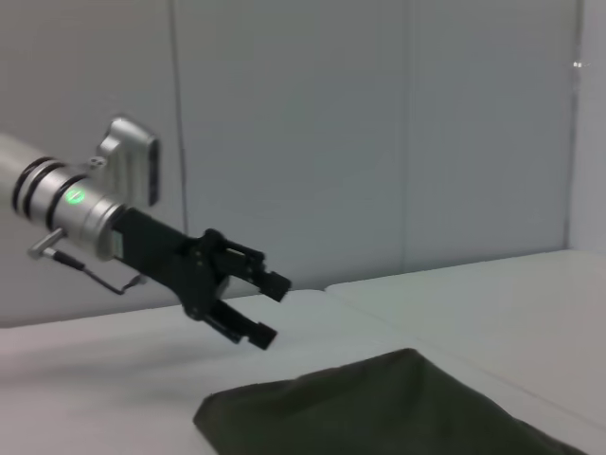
Prompt: Please report the distance between the lens and the green light at (74, 196). No need to be exact.
Response: 50 cm.

Prompt: please estimate depth for point (37, 426)
No need to be exact.
Response: 49 cm.

Prompt: Does the gap between the lens and point (585, 263) exceed 50 cm? Return a boolean.
Response: True

